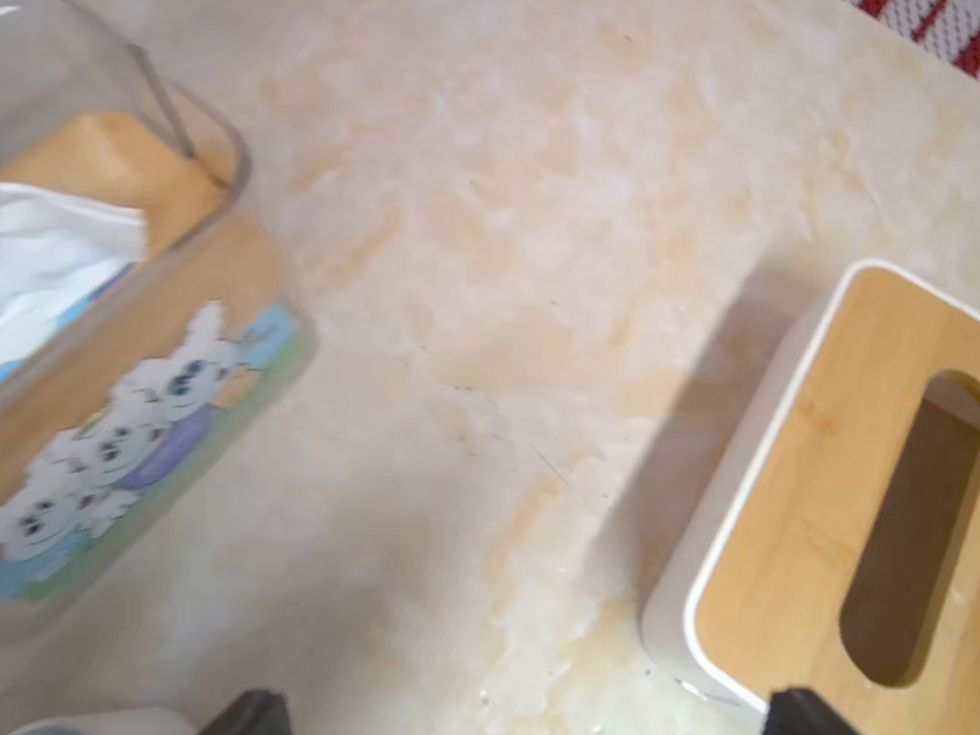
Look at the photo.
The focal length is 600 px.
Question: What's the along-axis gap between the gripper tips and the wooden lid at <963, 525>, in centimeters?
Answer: Roughly 10.4 cm.

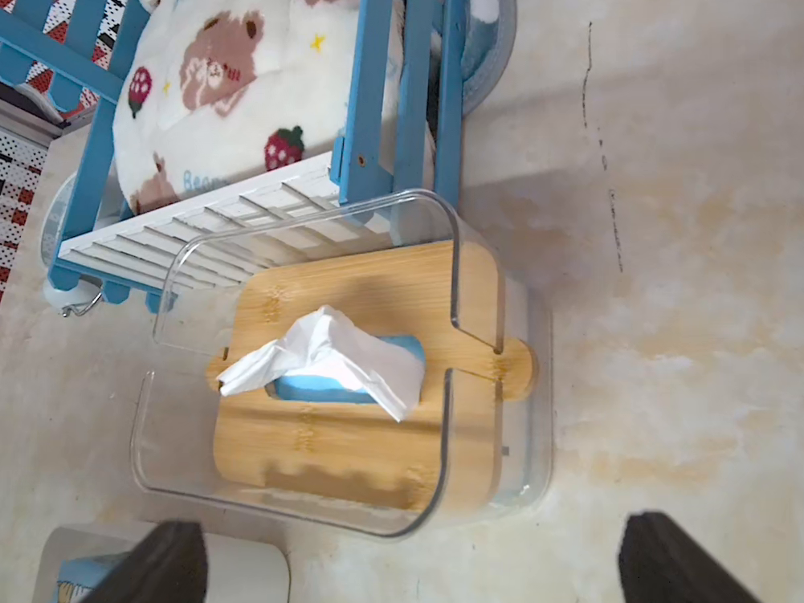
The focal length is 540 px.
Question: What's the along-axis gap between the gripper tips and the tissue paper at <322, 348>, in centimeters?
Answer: Roughly 13.1 cm.

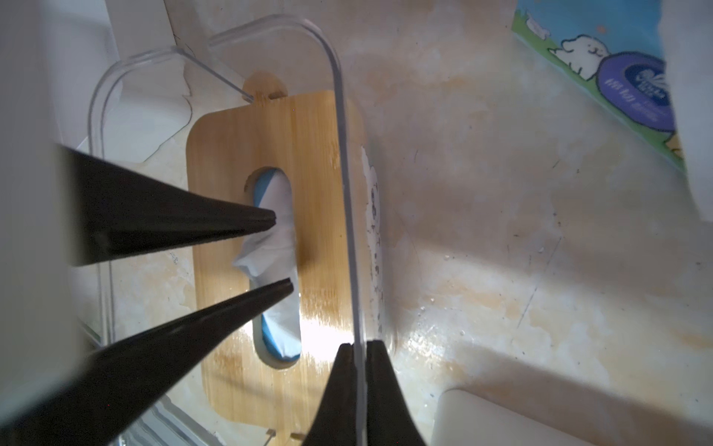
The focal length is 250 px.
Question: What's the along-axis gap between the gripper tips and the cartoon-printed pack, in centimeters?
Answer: Roughly 5.9 cm.

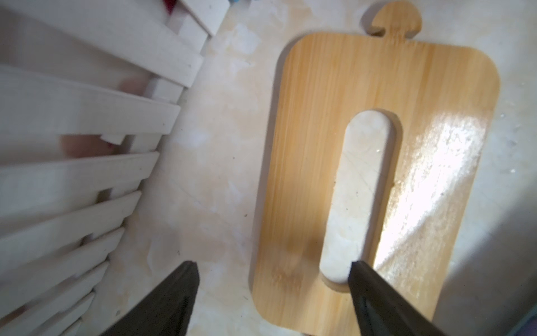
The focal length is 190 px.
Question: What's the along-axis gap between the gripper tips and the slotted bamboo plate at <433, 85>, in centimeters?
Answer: Roughly 4.5 cm.

